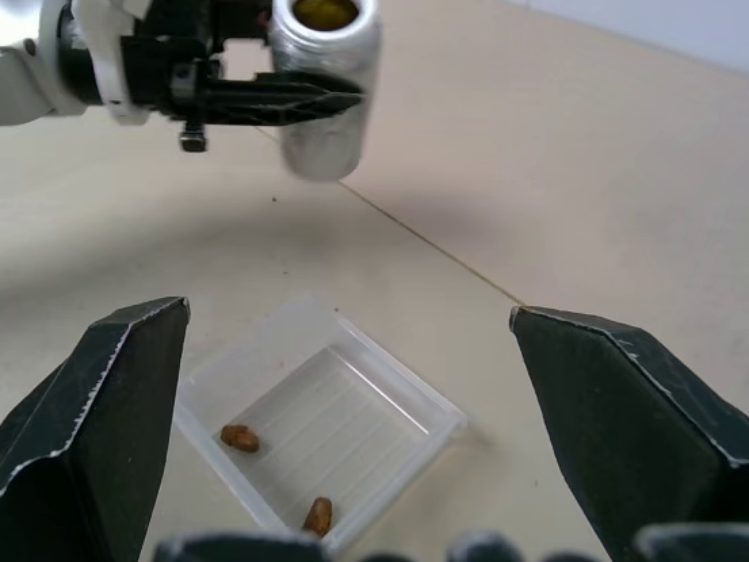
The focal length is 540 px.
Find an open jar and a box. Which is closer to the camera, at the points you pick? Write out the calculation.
Open jar: pixel (324, 65), depth ≈ 22.8 cm
Box: pixel (324, 424), depth ≈ 26.4 cm
Depths: 22.8 < 26.4
Closer to the camera: open jar
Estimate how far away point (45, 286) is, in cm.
32.9
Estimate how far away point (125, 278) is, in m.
0.33
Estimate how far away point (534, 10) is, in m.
0.61
